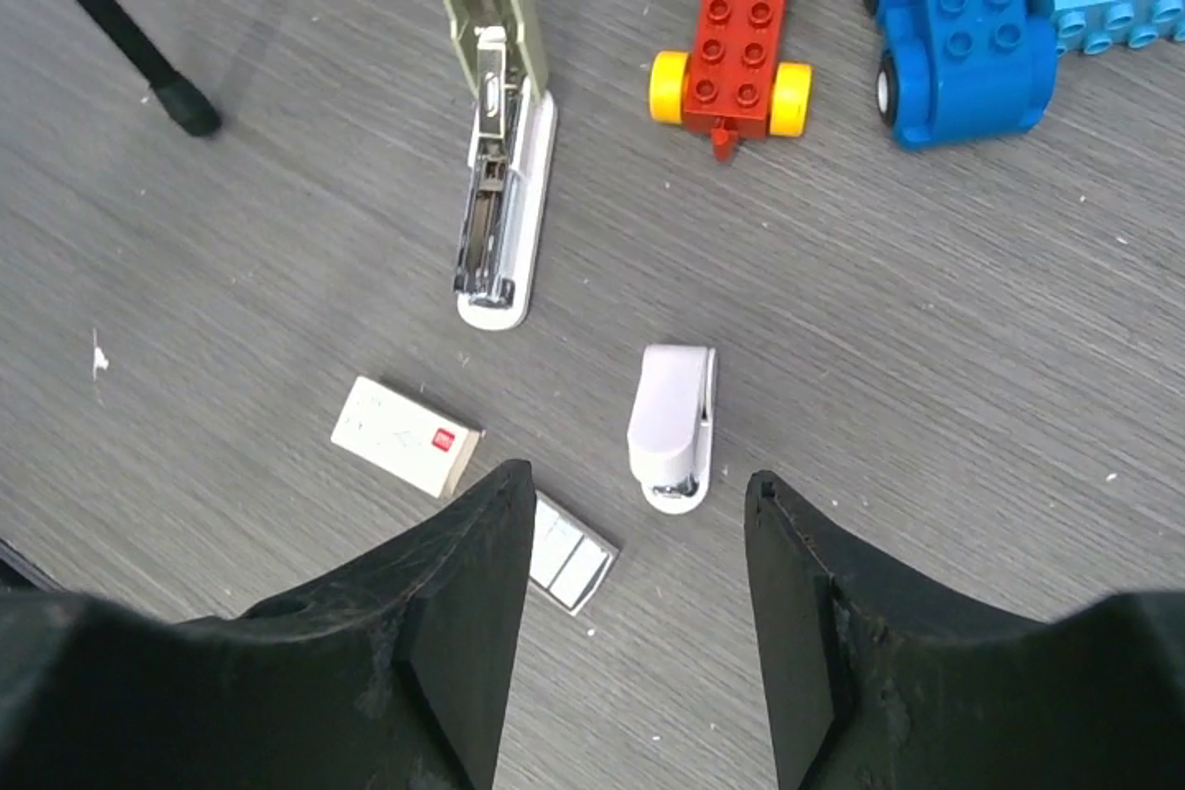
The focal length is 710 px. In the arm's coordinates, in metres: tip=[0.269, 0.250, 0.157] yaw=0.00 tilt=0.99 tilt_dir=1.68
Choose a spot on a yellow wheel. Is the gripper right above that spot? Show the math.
Yellow wheel: pixel (794, 73)
Where the gripper would land: (689, 473)
Offset right in the image ≈ 0.039 m
Offset up in the image ≈ 0.151 m
Image right, in the arm's axes = (cos(yaw), sin(yaw)) = (cos(0.00), sin(0.00)) = (1.000, 0.000)
Image up, in the arm's axes = (-sin(yaw), cos(yaw)) = (0.000, 1.000)
Move = offset right × image right + offset up × image up = 0.039 × (1.000, 0.000) + 0.151 × (0.000, 1.000) = (0.039, 0.151) m
New position = tip + move = (0.269, 0.250) + (0.039, 0.151) = (0.308, 0.401) m
Distance to move = √(0.039² + 0.151²) = 0.156 m
Lined up (within 0.02 m)? 0.156 ≥ 0.02, so no
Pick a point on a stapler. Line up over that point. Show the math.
Stapler: pixel (673, 410)
Where the gripper would land: (689, 473)
Offset right in the image ≈ -0.005 m
Offset up in the image ≈ 0.022 m
Image right, in the arm's axes = (cos(yaw), sin(yaw)) = (cos(0.00), sin(0.00)) = (1.000, 0.000)
Image up, in the arm's axes = (-sin(yaw), cos(yaw)) = (0.000, 1.000)
Move = offset right × image right + offset up × image up = -0.005 × (1.000, 0.000) + 0.022 × (0.000, 1.000) = (-0.005, 0.022) m
New position = tip + move = (0.269, 0.250) + (-0.005, 0.022) = (0.264, 0.272) m
Distance to move = √((-0.005)² + 0.022²) = 0.023 m
Lined up already (within 0.02 m)? 0.023 ≥ 0.02, so no
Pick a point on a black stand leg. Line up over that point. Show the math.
Black stand leg: pixel (188, 107)
Where the gripper would land: (689, 473)
Offset right in the image ≈ -0.230 m
Offset up in the image ≈ 0.162 m
Image right, in the arm's axes = (cos(yaw), sin(yaw)) = (cos(0.00), sin(0.00)) = (1.000, 0.000)
Image up, in the arm's axes = (-sin(yaw), cos(yaw)) = (0.000, 1.000)
Move = offset right × image right + offset up × image up = -0.230 × (1.000, 0.000) + 0.162 × (0.000, 1.000) = (-0.230, 0.162) m
New position = tip + move = (0.269, 0.250) + (-0.230, 0.162) = (0.039, 0.412) m
Distance to move = √((-0.230)² + 0.162²) = 0.281 m
Lined up already (within 0.02 m)? 0.281 ≥ 0.02, so no
